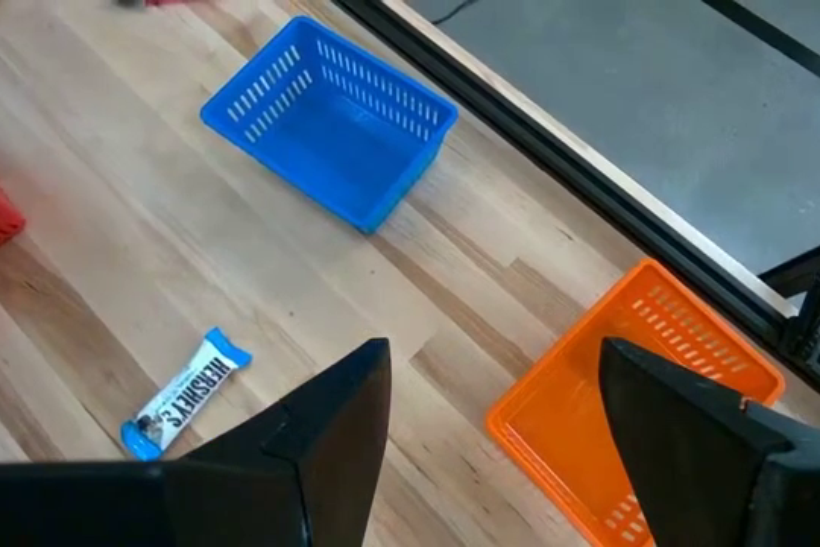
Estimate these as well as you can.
1. Gripper aimed at the blue basket near (333, 122), within 50 millimetres?
no
2. Move the jaws to point at the orange basket near (574, 414): how far each way? Report lengths in mm.
right: 71 millimetres; down: 156 millimetres
3. Exercise: find the lateral displacement from the fingertips to the lone candy bar near (186, 394). Report lengths in mm.
left: 194 millimetres
